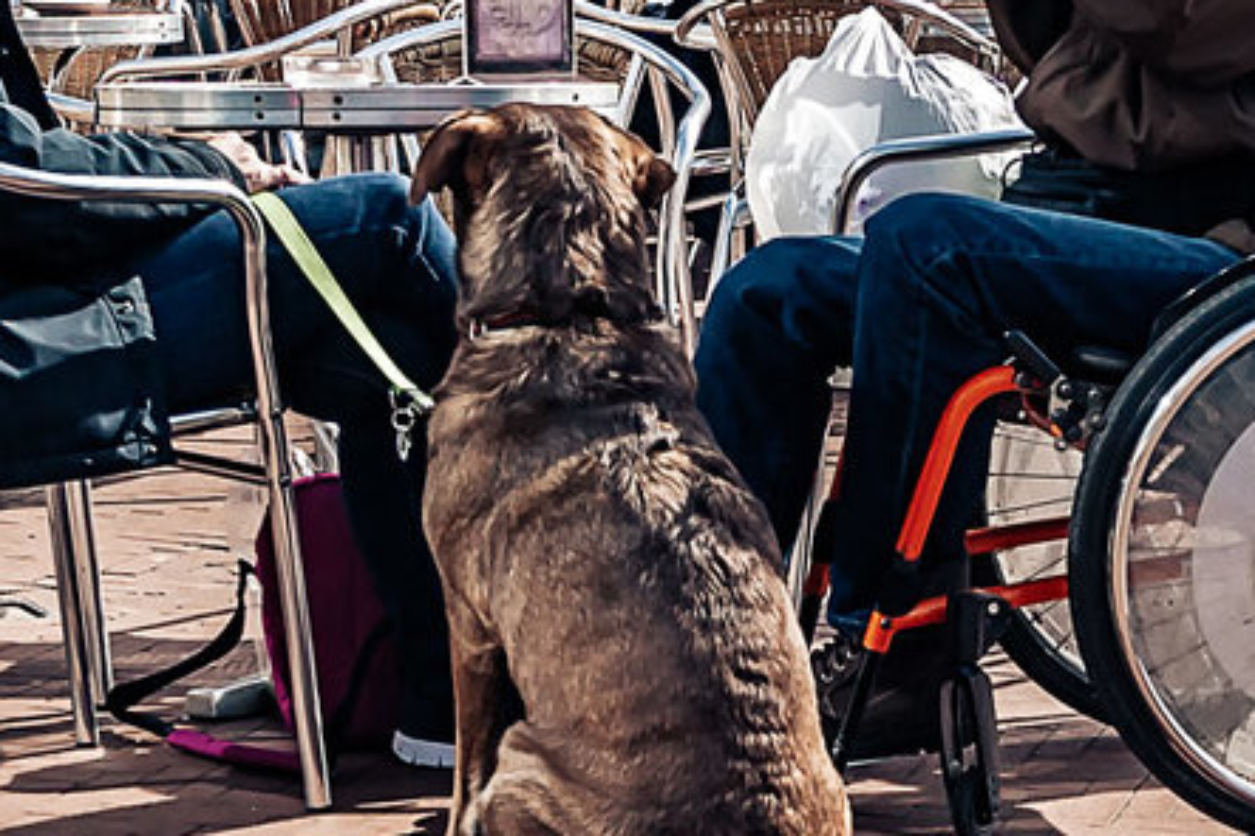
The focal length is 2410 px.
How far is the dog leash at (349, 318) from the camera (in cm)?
333.4
